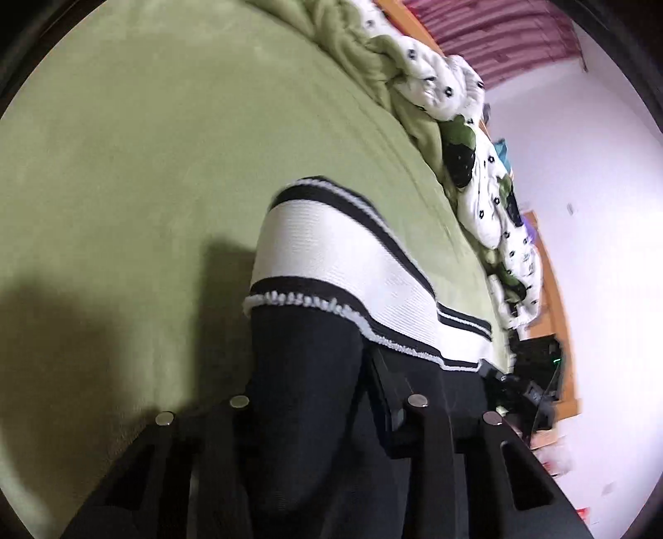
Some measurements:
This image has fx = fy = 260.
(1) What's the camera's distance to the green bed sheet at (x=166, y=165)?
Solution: About 0.097 meters from the camera.
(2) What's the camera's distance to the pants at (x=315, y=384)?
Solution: About 0.075 meters from the camera.
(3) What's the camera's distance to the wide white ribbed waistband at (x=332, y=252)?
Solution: About 0.094 meters from the camera.
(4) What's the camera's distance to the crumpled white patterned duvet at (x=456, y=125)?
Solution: About 0.500 meters from the camera.
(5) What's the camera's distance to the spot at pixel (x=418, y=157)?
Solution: About 0.518 meters from the camera.
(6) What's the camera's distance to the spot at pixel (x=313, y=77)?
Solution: About 0.262 meters from the camera.
